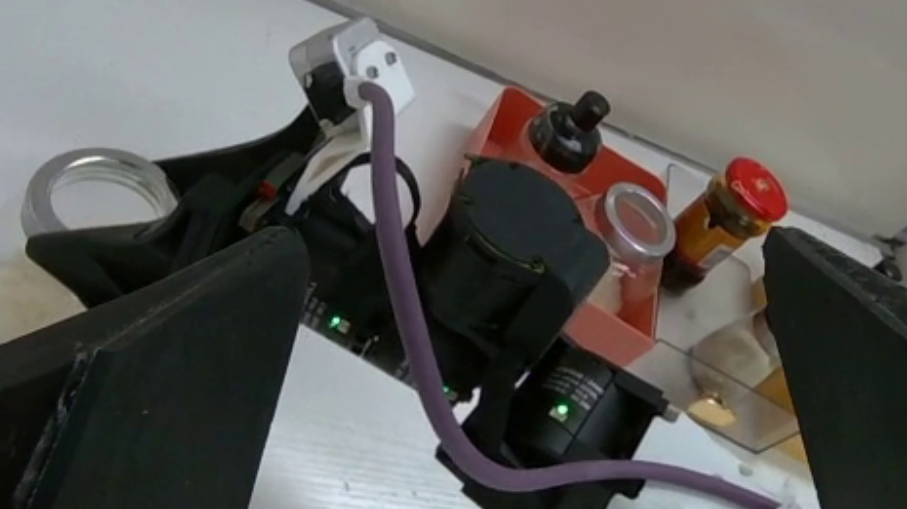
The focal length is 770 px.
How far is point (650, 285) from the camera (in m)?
0.616
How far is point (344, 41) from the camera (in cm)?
29.9
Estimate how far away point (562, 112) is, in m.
0.596
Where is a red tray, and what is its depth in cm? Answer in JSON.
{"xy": [621, 338], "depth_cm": 57.7}
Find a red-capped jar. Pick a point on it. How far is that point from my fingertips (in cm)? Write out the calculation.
Where the fingertips would meet: at (532, 242), depth ~ 14.9 cm
Red-capped jar: at (742, 201), depth ~ 63.6 cm
Ahead = object depth - fingertip depth = 63.6 - 14.9 = 48.7 cm
Right of the fingertips ~ 15.5 cm
Down from the fingertips ~ 1.9 cm
Distance = sqrt(ahead**2 + right**2 + down**2) = sqrt(48.7**2 + 15.5**2 + 1.9**2) = 51.1 cm
